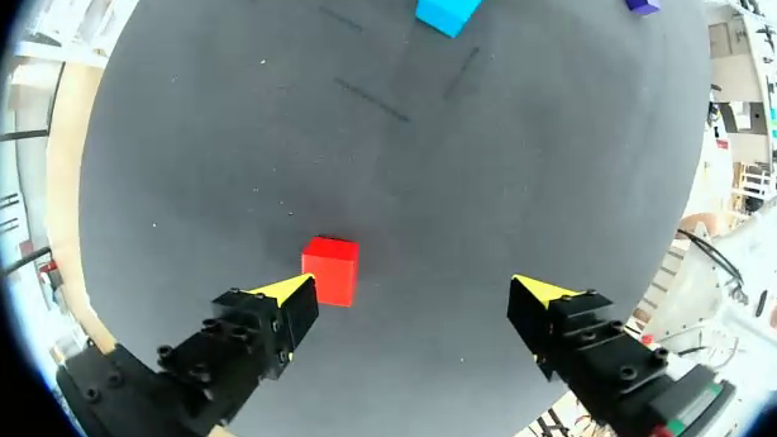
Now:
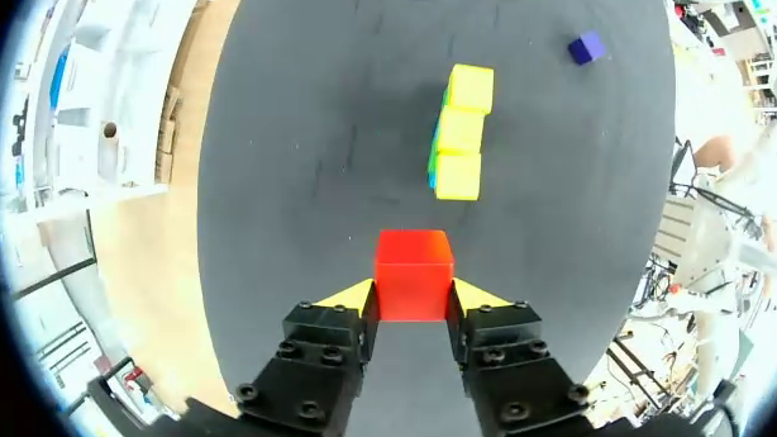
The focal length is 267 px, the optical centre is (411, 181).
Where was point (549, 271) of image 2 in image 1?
[550, 242]
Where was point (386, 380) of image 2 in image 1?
hidden
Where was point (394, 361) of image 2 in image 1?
hidden
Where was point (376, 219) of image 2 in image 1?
[313, 44]
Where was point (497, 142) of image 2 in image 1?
[527, 16]
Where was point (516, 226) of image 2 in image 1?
[526, 139]
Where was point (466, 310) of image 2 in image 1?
on the gripper
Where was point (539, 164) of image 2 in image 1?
[573, 71]
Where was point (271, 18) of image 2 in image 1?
out of view
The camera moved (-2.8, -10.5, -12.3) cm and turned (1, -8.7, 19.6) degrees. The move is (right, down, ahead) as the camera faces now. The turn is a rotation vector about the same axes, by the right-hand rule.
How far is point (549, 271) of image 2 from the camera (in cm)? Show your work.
In image 1: (550, 242)
Lens distortion: too large to triangulate
Depth: about 28.6 cm
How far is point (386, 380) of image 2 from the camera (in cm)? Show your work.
In image 1: hidden, so can't triangulate
Depth: about 30.7 cm
